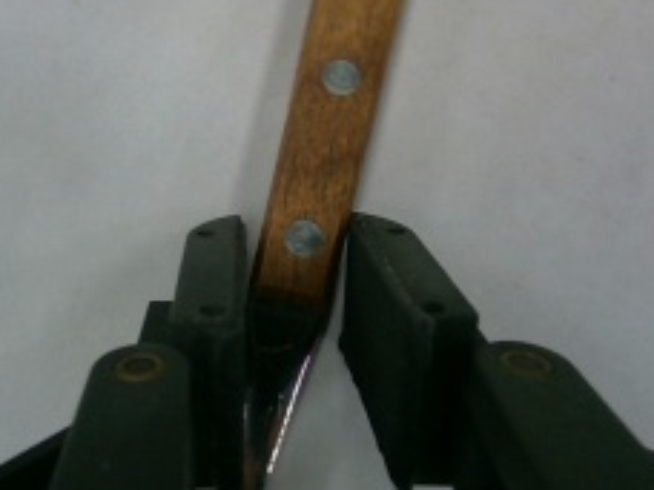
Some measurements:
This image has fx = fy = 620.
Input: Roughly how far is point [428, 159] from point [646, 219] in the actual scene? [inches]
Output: ~1.6 in
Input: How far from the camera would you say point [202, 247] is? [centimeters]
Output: It's 8.6 cm away.
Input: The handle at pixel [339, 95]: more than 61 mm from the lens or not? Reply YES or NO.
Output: YES.
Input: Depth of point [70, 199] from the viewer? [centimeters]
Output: Its depth is about 10.6 cm.
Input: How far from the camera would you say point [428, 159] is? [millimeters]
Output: I'd say 114 mm.
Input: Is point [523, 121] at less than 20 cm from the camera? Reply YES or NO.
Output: YES.
